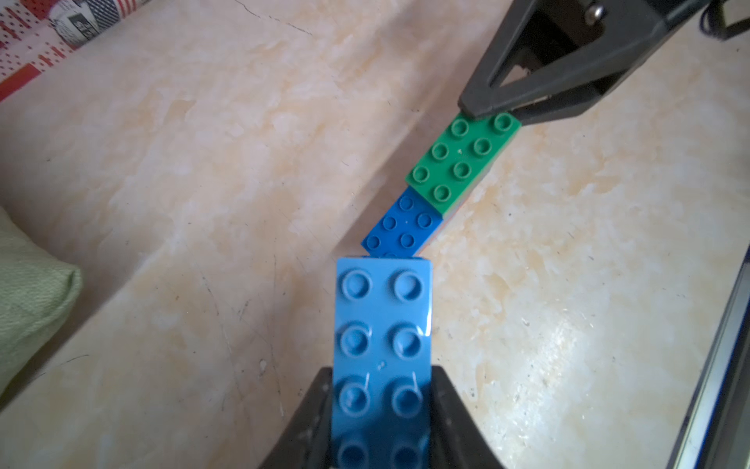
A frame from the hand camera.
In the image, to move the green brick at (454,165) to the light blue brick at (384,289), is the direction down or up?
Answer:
down
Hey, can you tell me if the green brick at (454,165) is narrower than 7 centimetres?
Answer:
yep
